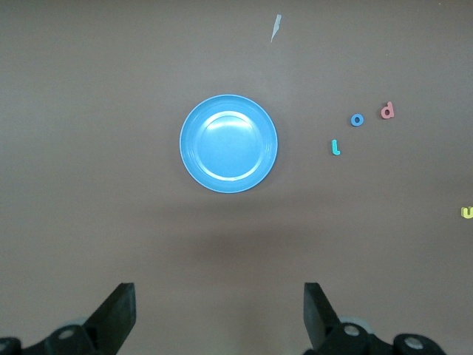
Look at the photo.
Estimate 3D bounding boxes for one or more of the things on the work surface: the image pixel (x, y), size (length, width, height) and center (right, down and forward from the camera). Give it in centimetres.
- blue plate: [228, 143]; [19.2, 19.1, 1.8]; [-1.5, -6.7, 59.3] cm

